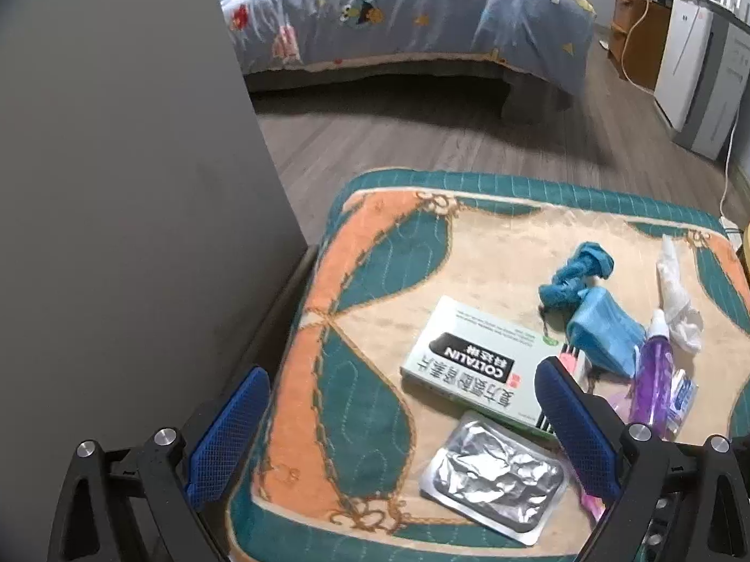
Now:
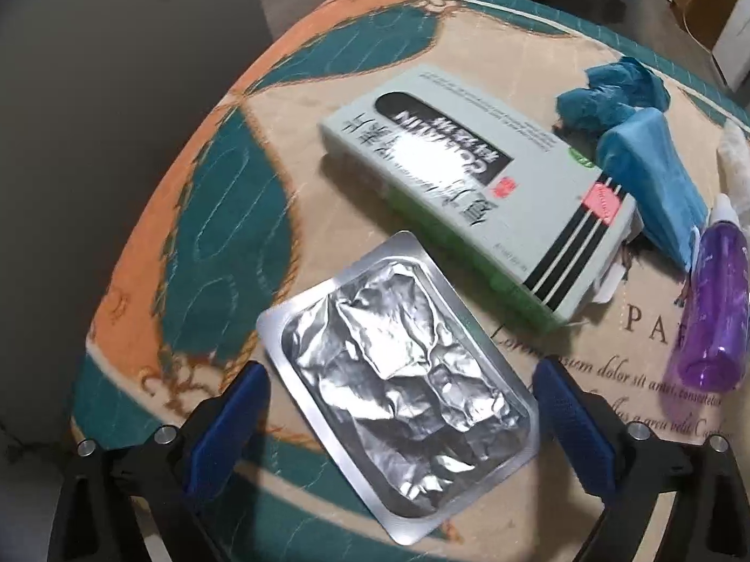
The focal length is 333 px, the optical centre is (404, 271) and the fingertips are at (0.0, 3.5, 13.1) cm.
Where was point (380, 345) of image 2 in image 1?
[483, 467]
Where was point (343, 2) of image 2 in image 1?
[369, 209]
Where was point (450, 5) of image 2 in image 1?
[452, 204]
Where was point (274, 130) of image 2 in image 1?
[367, 348]
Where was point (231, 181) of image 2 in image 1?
[351, 388]
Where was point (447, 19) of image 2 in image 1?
[453, 220]
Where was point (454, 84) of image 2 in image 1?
[471, 315]
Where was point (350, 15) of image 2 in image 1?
[381, 227]
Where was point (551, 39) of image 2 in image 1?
[529, 218]
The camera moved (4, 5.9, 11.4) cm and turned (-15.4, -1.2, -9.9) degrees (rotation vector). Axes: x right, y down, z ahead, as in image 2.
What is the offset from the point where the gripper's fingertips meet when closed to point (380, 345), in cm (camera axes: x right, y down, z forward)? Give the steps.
Same point in image 1: (483, 467)
Lens distortion: too large to triangulate
Depth ~ 10.7 cm
Right of the camera = (x - centre x) * depth / focal length = (380 - 404) * 10.7 / 333 = -0.8 cm
Down from the camera = (y - centre y) * depth / focal length = (345 - 271) * 10.7 / 333 = 2.4 cm
From the fingertips = (right, down, depth) - fingertips = (-0.8, 2.4, 10.7) - (0.0, 3.5, 13.1) = (-0.8, -1.1, -2.4) cm
Between the fingers? maybe
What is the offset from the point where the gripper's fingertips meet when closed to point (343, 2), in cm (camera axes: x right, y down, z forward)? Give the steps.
Same point in image 1: (369, 209)
Lens distortion: too large to triangulate
Depth ~ 20.0 cm
Right of the camera ~ -5.0 cm
Down from the camera ~ -21.8 cm
From the fingertips = (right, down, depth) - fingertips = (-5.0, -21.8, 20.0) - (0.0, 3.5, 13.1) = (-5.0, -25.3, 6.9) cm
Between the fingers? no
